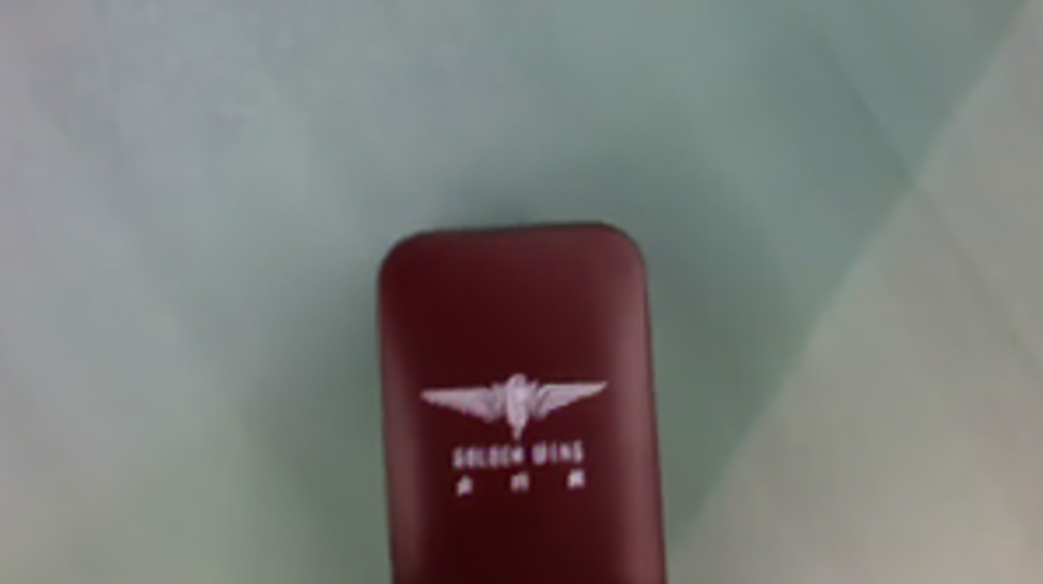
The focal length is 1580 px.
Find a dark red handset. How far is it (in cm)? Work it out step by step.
Pixel: (516, 337)
Edges: (386, 459), (655, 443)
Size in the image = √((655 − 386)² + (459 − 443)²) = 269 px
True size ≈ 4.7 cm
Distance = focal length × true size ÷ size in the image = 1580 × 4.7 ÷ 269 = 27.6 cm
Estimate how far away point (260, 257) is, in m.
0.301
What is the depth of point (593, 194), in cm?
30.1
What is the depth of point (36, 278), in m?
0.301
